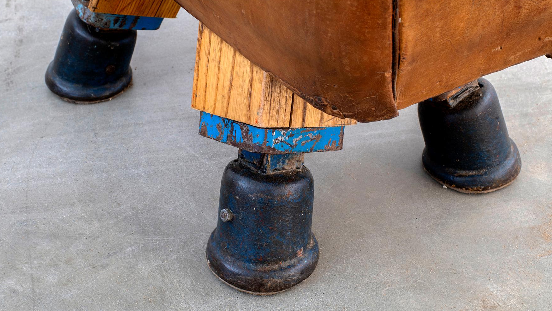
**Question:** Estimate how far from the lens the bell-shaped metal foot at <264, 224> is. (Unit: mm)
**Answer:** 832

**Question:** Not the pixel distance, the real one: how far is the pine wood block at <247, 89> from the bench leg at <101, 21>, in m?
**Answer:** 0.334

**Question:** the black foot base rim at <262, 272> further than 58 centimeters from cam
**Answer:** yes

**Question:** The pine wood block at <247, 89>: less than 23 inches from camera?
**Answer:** no

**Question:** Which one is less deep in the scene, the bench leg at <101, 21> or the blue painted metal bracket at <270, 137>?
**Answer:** blue painted metal bracket

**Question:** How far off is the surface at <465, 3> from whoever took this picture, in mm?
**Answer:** 668

